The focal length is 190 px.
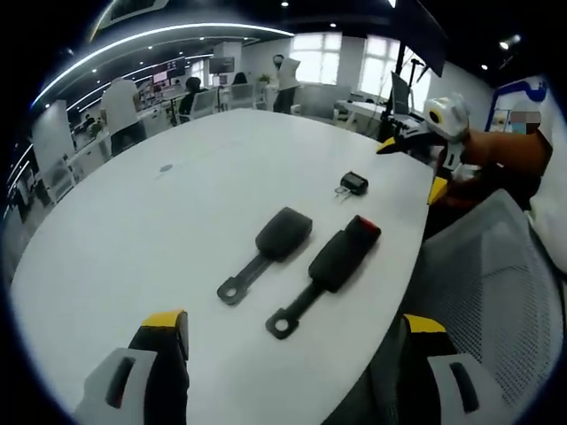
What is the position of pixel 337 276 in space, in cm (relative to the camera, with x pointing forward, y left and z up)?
(20.9, -5.6, -6.1)

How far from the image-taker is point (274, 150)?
18.53 inches

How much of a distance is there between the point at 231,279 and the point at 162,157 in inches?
18.26

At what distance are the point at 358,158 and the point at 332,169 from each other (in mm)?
125

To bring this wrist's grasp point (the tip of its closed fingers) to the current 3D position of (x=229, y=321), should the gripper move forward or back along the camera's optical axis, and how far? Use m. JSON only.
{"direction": "forward", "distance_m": 0.058}

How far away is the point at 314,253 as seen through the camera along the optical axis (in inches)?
9.92

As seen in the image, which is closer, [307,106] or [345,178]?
[345,178]

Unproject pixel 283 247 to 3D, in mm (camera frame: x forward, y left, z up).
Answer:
(237, 8, -29)

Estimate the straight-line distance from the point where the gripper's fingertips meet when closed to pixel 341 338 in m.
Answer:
0.10

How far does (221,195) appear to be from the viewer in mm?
323

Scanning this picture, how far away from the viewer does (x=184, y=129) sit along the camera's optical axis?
2.022 ft

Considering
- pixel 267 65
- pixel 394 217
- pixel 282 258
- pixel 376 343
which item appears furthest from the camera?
pixel 267 65

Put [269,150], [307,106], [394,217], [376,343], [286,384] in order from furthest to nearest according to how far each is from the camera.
[307,106] > [269,150] > [394,217] > [376,343] > [286,384]

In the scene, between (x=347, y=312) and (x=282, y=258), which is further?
(x=282, y=258)

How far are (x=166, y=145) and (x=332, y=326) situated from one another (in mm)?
678

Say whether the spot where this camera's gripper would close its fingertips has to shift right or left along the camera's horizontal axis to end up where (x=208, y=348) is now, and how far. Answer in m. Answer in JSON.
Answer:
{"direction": "left", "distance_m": 0.087}

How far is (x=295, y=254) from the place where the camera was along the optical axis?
24.8 cm

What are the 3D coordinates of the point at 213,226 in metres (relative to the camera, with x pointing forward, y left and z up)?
(0.268, 0.117, -0.003)

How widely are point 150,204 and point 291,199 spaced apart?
0.27 meters

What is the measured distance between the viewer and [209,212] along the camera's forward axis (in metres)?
0.29

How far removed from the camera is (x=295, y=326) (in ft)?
0.58

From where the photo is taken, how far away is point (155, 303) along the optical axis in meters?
0.17

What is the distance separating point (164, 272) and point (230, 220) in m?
0.13

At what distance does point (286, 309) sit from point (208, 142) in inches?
21.01

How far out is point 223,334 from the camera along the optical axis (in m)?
0.16

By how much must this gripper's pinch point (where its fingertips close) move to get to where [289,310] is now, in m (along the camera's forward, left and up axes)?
(0.074, 0.005, -0.035)

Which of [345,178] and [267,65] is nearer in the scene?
[345,178]
